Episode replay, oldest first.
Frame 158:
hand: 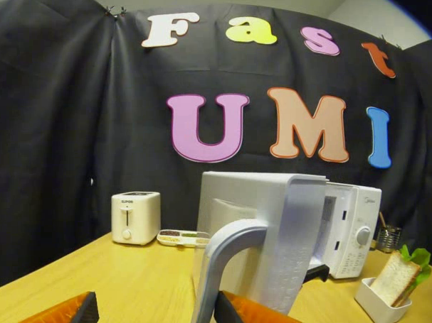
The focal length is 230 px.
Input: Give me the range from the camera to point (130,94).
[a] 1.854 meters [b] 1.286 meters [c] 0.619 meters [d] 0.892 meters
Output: [d]
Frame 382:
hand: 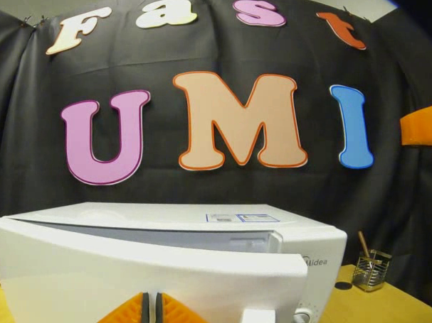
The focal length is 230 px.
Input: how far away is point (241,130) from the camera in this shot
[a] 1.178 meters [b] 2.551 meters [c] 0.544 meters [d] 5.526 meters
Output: [c]
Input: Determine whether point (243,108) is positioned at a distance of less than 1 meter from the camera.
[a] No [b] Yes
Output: [b]
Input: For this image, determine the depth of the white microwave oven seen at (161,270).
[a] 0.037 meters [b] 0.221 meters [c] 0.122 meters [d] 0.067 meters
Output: [c]
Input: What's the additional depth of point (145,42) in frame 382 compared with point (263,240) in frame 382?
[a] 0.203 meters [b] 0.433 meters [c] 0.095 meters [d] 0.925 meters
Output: [b]
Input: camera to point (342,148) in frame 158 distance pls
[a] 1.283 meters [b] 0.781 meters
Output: [b]
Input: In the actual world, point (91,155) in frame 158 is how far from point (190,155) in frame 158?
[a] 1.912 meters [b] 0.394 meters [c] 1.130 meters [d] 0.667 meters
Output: [b]
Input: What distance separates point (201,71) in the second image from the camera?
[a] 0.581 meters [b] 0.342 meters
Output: [a]
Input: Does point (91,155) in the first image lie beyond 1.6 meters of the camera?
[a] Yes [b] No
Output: [b]
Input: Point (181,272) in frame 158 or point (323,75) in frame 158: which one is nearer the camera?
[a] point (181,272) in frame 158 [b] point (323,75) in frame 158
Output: [a]
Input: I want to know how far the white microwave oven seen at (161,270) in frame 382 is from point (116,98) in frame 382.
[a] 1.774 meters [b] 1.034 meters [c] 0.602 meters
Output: [c]
